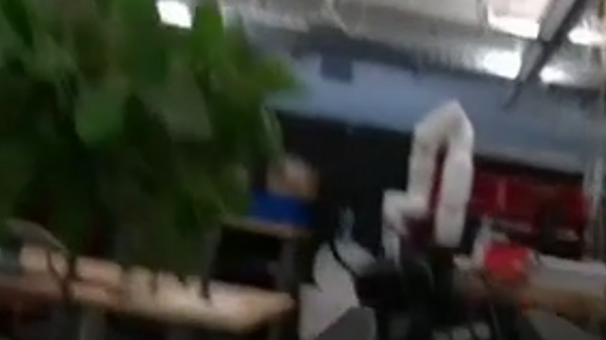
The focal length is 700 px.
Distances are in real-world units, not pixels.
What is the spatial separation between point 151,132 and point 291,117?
16.079 feet

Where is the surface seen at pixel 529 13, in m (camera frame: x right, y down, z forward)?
(1.505, -1.034, 4.555)

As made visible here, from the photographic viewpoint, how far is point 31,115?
367 mm

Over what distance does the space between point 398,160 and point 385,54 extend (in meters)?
0.779

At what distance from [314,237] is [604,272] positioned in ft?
9.566

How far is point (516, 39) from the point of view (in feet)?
15.717

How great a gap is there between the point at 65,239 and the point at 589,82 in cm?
526.8

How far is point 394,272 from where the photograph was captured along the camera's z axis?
2.026 feet

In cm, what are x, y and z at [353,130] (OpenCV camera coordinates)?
(38.4, -28.9, 518.8)

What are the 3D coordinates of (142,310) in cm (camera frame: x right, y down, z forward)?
(-49.6, 44.4, 222.7)

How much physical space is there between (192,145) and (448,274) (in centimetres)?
35.7

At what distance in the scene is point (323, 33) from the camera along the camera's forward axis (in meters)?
5.010

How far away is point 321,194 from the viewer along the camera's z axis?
5.209 metres

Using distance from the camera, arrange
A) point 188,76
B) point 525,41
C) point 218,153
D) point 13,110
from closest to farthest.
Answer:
point 13,110 < point 188,76 < point 218,153 < point 525,41

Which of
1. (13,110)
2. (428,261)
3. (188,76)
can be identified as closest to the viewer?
(13,110)

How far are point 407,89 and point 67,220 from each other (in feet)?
16.045

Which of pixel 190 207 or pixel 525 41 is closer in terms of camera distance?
pixel 190 207

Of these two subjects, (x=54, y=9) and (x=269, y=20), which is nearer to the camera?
(x=54, y=9)

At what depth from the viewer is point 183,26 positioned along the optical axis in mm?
407

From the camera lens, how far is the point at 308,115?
17.188ft

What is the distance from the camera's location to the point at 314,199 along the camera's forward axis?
17.135ft

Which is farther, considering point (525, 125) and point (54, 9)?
point (525, 125)

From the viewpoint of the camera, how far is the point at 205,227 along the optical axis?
0.470 m
